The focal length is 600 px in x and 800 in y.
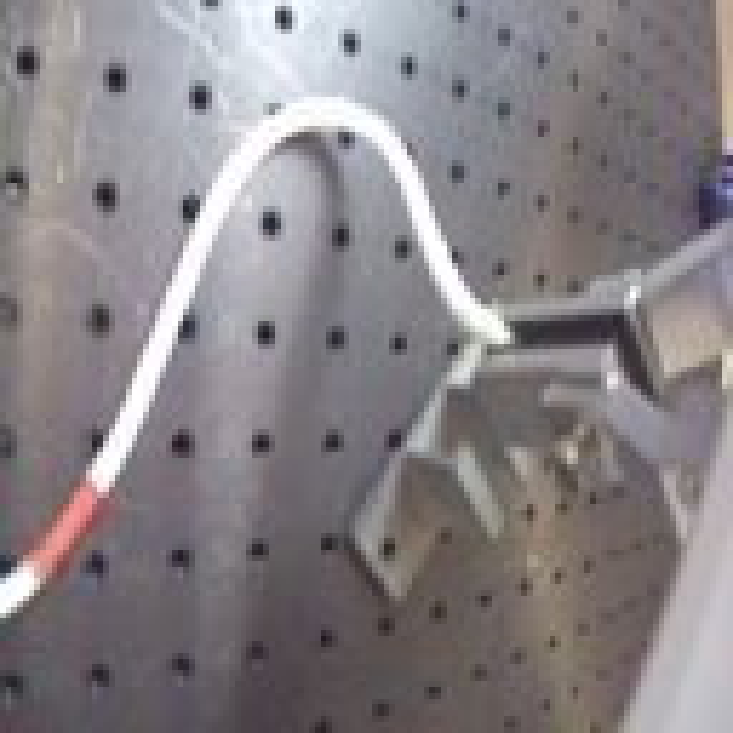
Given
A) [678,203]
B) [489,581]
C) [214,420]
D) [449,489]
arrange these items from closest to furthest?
[214,420]
[449,489]
[489,581]
[678,203]

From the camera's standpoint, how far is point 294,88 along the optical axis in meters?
0.177

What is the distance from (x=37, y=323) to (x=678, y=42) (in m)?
0.369

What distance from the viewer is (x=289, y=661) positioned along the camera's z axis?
0.602 ft

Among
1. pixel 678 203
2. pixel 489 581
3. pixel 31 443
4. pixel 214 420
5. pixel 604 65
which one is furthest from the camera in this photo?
pixel 678 203

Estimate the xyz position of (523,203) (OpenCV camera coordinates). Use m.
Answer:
(0.063, -0.052, 0.240)

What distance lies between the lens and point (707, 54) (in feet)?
1.167

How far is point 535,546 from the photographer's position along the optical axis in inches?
9.94

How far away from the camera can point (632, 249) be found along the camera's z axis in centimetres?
29.1

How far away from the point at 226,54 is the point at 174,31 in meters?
0.016

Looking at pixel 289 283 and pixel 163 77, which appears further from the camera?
pixel 289 283

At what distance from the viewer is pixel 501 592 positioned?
24.1 centimetres

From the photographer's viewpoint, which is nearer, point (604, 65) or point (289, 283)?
point (289, 283)

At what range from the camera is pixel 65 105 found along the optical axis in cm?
13.7

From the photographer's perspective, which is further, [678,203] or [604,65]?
[678,203]

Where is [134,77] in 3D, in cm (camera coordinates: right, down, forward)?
(-6.4, -6.0, 14.8)

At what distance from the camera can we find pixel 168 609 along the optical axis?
16.0 centimetres

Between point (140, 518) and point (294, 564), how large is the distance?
0.168 ft

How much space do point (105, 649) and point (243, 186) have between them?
4.19 inches

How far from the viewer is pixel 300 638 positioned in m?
0.185

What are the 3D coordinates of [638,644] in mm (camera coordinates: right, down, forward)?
(156, 121, 317)

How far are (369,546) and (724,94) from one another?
38.7cm

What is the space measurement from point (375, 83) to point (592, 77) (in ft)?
0.441
